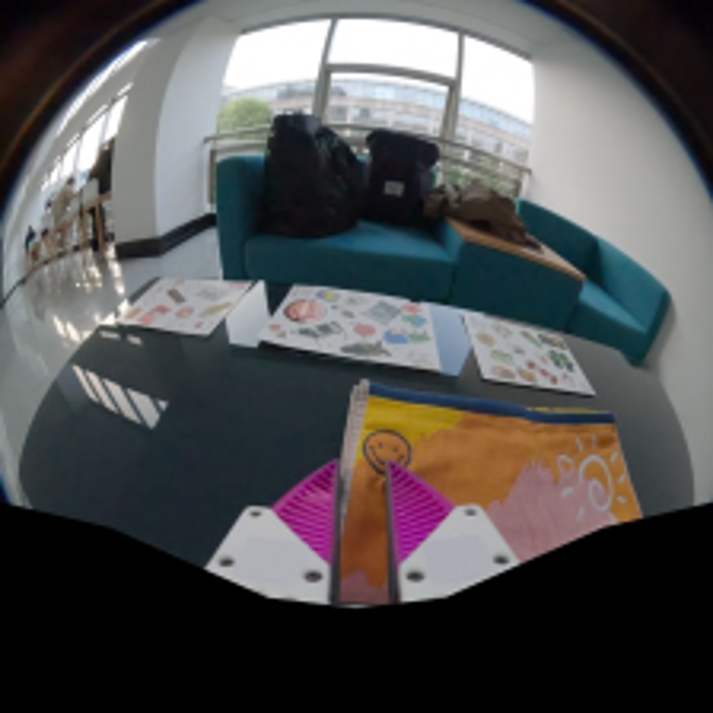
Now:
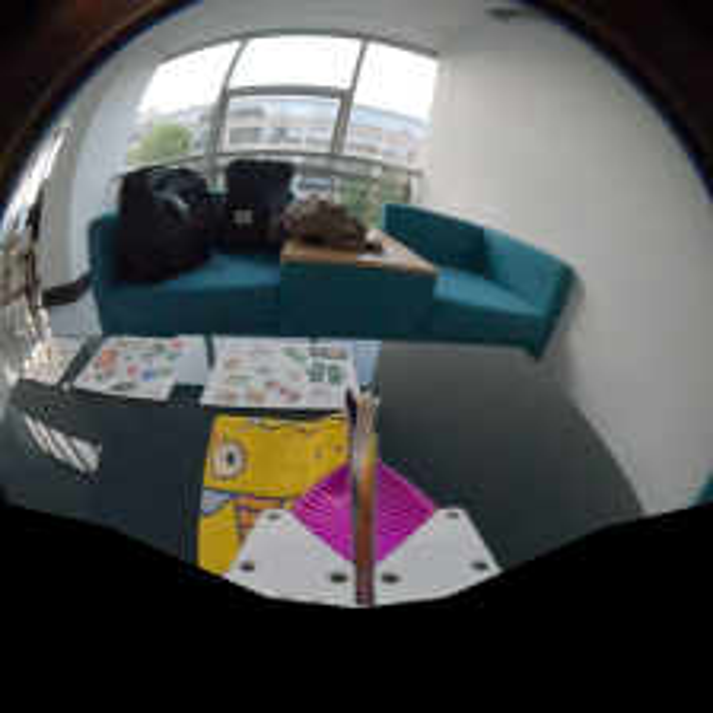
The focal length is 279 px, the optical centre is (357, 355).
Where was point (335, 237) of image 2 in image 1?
[505, 227]
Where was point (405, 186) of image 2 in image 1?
[516, 181]
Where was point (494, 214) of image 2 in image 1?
[605, 227]
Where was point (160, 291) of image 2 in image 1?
[321, 248]
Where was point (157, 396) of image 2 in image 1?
[427, 365]
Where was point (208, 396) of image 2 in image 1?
[486, 370]
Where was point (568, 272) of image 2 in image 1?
[666, 296]
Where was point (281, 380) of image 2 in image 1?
[536, 362]
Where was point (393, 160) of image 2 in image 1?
[502, 154]
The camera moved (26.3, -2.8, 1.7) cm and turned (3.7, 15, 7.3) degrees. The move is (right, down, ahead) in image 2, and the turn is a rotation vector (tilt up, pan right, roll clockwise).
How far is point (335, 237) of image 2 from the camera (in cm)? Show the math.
Same point in image 1: (505, 227)
Lens distortion: too large to triangulate
Estimated depth ≈ 78.0 cm
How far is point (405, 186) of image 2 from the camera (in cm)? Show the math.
Same point in image 1: (516, 181)
Lens distortion: too large to triangulate
Estimated depth ≈ 238.9 cm
